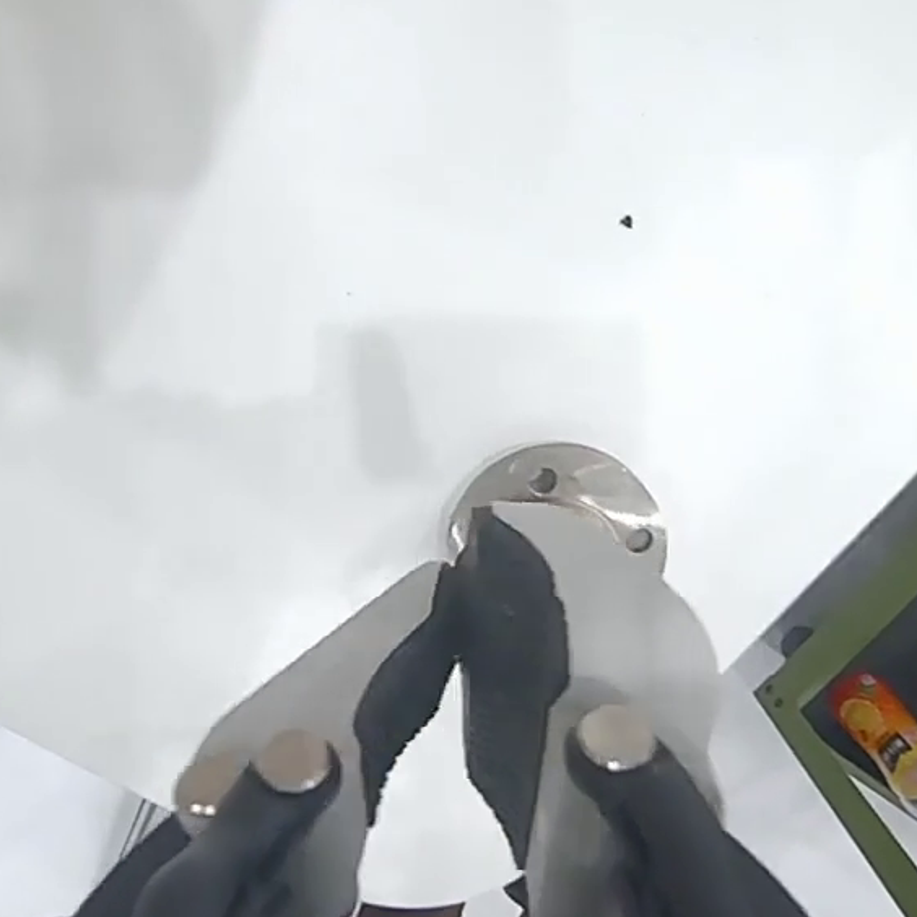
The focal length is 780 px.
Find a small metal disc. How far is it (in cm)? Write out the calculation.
Pixel: (594, 485)
Endpoints: (456, 496), (657, 507)
Span in pixels = sqrt((657 - 456)^2 + (507 - 496)^2) = 201 px
Physical span ≈ 5.1 cm
Depth = focal length * physical span / span in pixels = 780 * 5.1 / 201 = 19.8 cm
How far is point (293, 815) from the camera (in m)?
0.082
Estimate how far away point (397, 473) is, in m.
0.199
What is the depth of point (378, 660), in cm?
10.4
